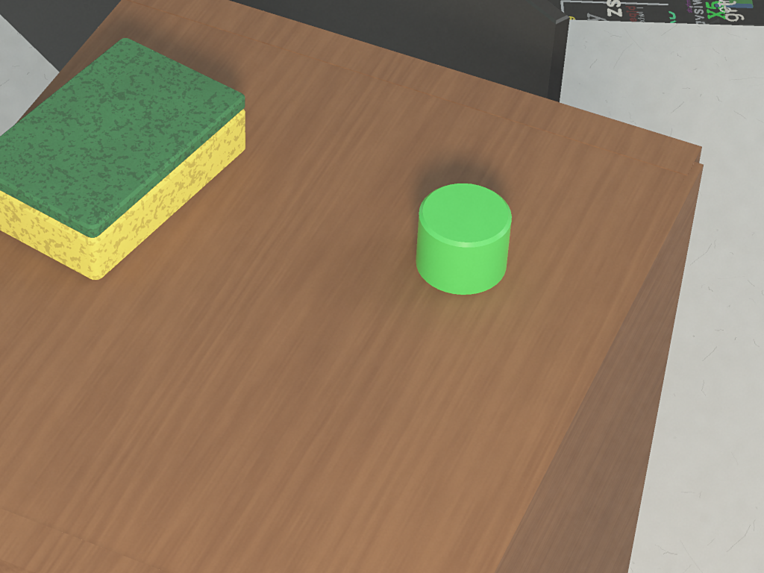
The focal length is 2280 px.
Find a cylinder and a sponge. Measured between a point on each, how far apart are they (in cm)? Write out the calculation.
Cylinder: pixel (462, 239), depth ≈ 77.1 cm
Sponge: pixel (115, 156), depth ≈ 79.0 cm
Offset across the image ≈ 12.4 cm
Depth offset = 79.0 - 77.1 = 1.9 cm
Straight-line distance = √(offset across the image² + depth offset²) = √(12.4² + 1.9²) = 12.5 cm
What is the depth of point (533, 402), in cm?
75.3
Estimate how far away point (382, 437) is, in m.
0.740
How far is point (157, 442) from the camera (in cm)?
73.5
